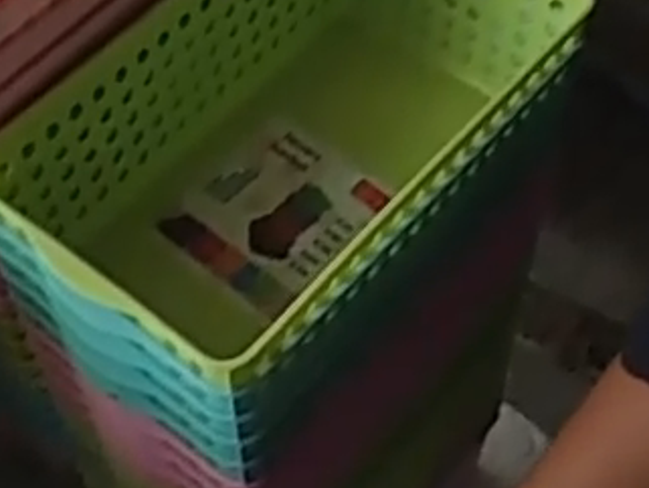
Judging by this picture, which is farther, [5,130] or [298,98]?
[298,98]

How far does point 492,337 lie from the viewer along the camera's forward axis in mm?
784

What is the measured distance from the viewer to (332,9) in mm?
720

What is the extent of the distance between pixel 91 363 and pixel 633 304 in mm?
1282

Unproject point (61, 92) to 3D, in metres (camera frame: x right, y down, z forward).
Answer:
(-0.121, -0.070, 0.573)

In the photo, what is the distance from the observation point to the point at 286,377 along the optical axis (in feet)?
1.748

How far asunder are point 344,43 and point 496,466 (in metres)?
0.440

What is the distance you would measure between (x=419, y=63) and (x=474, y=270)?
12.5 cm

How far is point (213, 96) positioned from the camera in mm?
672

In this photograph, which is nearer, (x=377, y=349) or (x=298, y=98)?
(x=377, y=349)

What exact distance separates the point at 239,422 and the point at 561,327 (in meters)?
1.111

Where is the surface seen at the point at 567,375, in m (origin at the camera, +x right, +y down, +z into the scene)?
(0.308, 0.167, 1.597)

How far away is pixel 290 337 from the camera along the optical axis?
0.518 metres

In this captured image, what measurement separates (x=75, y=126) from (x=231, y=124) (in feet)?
0.392

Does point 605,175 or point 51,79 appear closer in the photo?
point 51,79

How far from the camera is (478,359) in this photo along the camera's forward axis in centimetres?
78.7

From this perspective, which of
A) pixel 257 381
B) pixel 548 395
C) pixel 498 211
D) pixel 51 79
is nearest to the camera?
pixel 257 381

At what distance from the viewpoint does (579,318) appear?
160.5cm

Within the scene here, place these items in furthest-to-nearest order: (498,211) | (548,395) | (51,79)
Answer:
(548,395) > (498,211) > (51,79)

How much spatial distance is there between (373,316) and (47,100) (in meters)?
0.180

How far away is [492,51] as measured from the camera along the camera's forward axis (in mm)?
671

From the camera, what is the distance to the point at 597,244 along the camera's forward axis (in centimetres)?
169.8

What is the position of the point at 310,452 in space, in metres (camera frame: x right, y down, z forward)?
(-0.007, 0.103, 0.619)
